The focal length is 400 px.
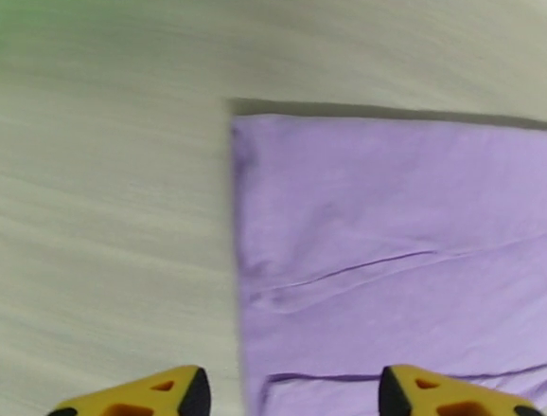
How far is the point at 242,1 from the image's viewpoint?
19.3 centimetres

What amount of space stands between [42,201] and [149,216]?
2.53 inches

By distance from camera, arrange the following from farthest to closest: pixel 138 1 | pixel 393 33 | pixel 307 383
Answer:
pixel 307 383, pixel 393 33, pixel 138 1

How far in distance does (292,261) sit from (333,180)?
5.0cm

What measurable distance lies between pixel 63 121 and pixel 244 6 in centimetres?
11.6

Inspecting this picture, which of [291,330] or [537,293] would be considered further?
[537,293]

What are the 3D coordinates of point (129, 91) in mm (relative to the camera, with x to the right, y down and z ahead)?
(-76, -60, 192)

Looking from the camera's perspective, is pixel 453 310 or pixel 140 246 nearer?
pixel 140 246

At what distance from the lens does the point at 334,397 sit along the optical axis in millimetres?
240

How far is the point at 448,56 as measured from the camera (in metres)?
0.22

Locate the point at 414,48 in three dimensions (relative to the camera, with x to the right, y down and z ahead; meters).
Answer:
(0.084, -0.095, 0.212)

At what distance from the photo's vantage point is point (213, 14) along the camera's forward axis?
0.630 feet

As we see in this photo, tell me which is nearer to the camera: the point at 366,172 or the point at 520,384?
the point at 366,172

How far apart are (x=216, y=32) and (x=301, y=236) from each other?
120 millimetres

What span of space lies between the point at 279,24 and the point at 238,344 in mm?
182

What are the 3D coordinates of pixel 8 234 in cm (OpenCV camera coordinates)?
(-15.5, 1.6, 19.1)

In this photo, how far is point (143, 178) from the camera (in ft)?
0.66

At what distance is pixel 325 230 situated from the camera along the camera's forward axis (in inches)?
8.66

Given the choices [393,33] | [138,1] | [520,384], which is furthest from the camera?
[520,384]

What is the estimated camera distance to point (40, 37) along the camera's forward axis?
0.18 m

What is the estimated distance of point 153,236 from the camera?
0.674 feet

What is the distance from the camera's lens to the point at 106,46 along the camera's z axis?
0.608 feet

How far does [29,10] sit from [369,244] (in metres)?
0.24
